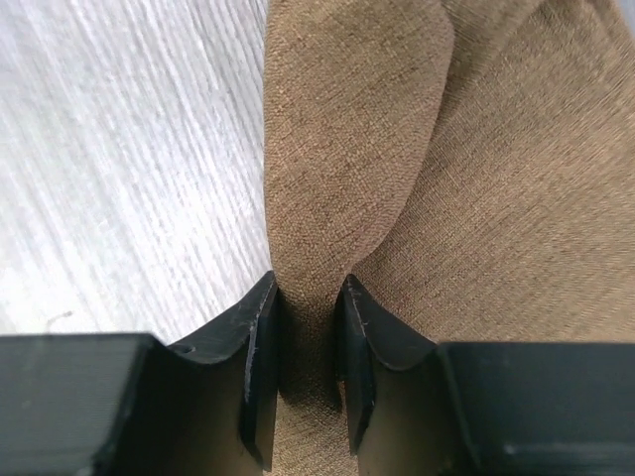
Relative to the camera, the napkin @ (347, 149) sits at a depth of 0.117 metres.
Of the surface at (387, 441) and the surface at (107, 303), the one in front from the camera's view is the surface at (387, 441).
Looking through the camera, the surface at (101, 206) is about 0.153 metres away.
